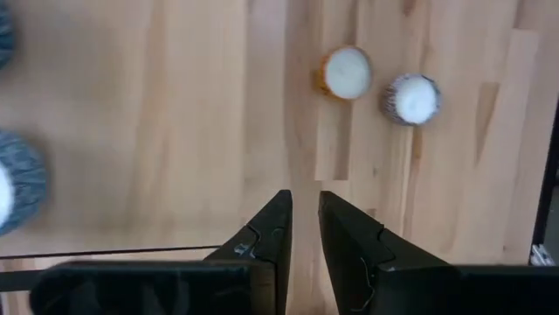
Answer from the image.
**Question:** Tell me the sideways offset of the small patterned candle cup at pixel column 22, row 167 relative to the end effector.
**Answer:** 14.3 centimeters to the left to line up with the small patterned candle cup at pixel column 22, row 167.

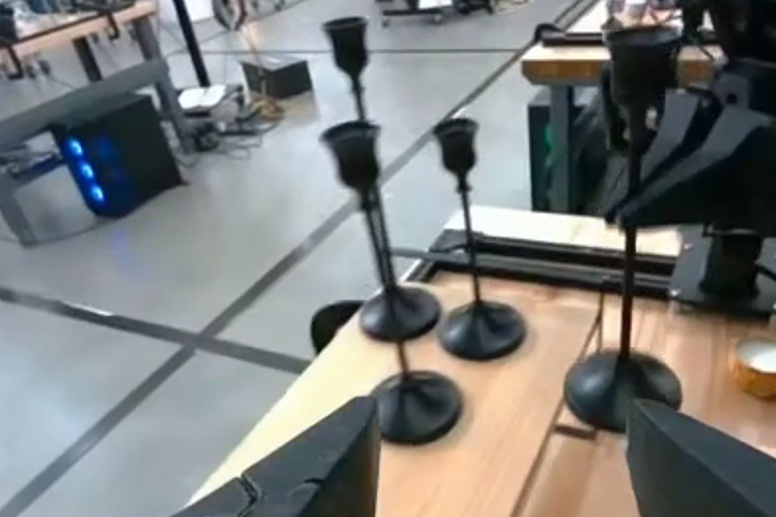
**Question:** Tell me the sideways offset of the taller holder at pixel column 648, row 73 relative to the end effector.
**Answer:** 7.6 centimeters to the right to line up with the taller holder at pixel column 648, row 73.

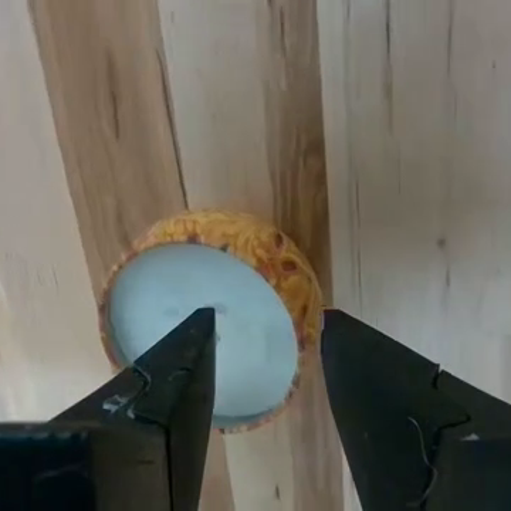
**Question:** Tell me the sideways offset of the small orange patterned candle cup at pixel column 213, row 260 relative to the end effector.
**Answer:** 1.3 centimeters to the left to line up with the small orange patterned candle cup at pixel column 213, row 260.

